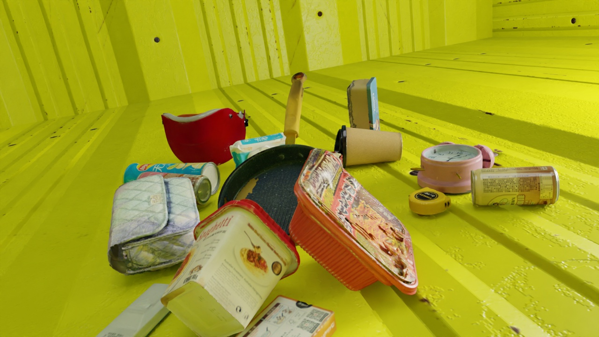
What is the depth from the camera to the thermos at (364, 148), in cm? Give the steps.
Edges: (334, 144), (401, 153)
Real size parallel to the image plane ≈ 14.6 cm
Size in the image = √((401 - 334)² + (153 - 144)²) = 68 px
Focal length ≈ 430 px
Distance from the camera = focal length · real size / size in the image = 430 · 14.6 / 68 = 92.3 cm
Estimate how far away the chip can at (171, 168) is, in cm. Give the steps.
Edges: (126, 167), (220, 179)
Real size parallel to the image plane ≈ 20.5 cm
Size in the image = √((220 - 126)² + (179 - 167)²) = 95 px
Distance from the camera = focal length · real size / size in the image = 430 · 20.5 / 95 = 92.8 cm
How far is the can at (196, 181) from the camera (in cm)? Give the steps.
Edges: (141, 173), (207, 201)
Real size parallel to the image plane ≈ 14.2 cm
Size in the image = √((207 - 141)² + (201 - 173)²) = 72 px
Distance from the camera = focal length · real size / size in the image = 430 · 14.2 / 72 = 84.8 cm
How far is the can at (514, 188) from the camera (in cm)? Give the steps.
Edges: (471, 187), (559, 185)
Real size parallel to the image plane ≈ 13.4 cm
Size in the image = √((559 - 471)² + (187 - 185)²) = 88 px
Distance from the camera = focal length · real size / size in the image = 430 · 13.4 / 88 = 65.5 cm
